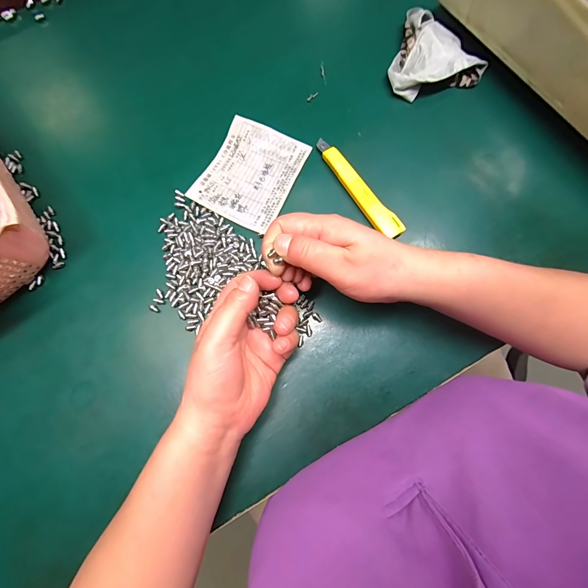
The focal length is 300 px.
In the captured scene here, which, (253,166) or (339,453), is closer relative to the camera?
(339,453)

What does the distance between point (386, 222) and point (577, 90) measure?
207 mm

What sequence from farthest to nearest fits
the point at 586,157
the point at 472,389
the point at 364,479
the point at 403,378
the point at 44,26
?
the point at 44,26, the point at 586,157, the point at 403,378, the point at 472,389, the point at 364,479

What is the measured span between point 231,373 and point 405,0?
0.457 m

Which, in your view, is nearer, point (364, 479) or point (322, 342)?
point (364, 479)

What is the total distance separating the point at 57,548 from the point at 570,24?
1.974ft

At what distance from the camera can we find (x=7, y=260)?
0.812 feet

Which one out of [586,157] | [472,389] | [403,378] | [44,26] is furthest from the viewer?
[44,26]

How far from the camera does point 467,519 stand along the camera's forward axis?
16.9cm

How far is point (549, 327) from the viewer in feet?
0.733

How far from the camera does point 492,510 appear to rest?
169 mm

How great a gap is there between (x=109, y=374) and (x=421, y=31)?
466 millimetres

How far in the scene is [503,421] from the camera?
20.6cm

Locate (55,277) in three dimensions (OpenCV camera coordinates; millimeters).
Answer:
(-233, -16, 297)

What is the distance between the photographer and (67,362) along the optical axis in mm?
276

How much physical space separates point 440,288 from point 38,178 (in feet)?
1.325

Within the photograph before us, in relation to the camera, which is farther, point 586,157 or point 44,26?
point 44,26

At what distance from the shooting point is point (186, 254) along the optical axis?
0.943ft

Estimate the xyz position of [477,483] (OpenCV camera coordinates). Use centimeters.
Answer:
(11.0, 11.4, 18.3)

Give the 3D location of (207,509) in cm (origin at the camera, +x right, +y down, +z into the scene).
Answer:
(-6.0, 14.9, 20.9)

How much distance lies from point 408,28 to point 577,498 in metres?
0.436

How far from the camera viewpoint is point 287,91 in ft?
1.112

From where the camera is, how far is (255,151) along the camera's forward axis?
32.1 centimetres
